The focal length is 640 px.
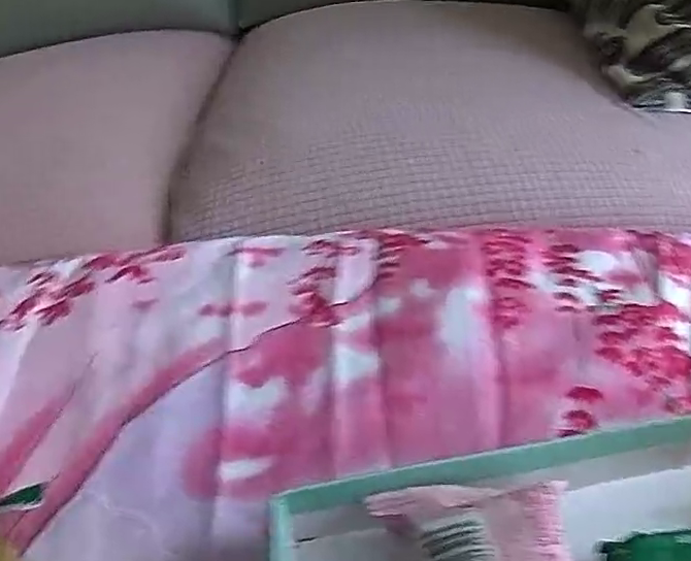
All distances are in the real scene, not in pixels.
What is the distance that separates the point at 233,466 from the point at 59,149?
0.39 metres

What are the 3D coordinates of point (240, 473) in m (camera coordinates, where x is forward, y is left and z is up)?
(0.228, 0.040, -0.072)

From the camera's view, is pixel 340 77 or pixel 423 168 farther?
pixel 340 77

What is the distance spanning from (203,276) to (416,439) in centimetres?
14.8

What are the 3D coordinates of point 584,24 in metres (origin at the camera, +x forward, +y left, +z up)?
(0.575, -0.229, 0.272)

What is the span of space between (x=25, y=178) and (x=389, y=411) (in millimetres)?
377

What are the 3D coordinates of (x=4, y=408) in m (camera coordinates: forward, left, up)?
(0.258, 0.157, -0.050)

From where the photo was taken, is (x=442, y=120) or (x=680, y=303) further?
(x=442, y=120)

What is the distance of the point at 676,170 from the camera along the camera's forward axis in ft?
1.36

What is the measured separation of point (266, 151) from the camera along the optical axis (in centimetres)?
45.0

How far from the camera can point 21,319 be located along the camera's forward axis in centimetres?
30.1

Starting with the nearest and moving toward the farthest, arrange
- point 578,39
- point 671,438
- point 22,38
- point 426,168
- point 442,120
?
point 671,438 → point 426,168 → point 442,120 → point 578,39 → point 22,38

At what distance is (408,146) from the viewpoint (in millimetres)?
432

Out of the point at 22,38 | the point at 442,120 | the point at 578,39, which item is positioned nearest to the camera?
the point at 442,120

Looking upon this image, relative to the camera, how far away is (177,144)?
554mm

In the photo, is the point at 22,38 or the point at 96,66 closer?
the point at 96,66

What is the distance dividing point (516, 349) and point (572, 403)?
0.04 m

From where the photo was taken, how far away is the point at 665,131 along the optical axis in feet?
1.49

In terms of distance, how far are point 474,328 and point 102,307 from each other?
0.18 metres

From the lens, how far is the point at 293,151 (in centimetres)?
44.2

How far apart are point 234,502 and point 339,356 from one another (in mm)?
82

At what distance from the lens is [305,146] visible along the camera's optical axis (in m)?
0.44

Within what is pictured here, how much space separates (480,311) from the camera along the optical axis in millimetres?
291
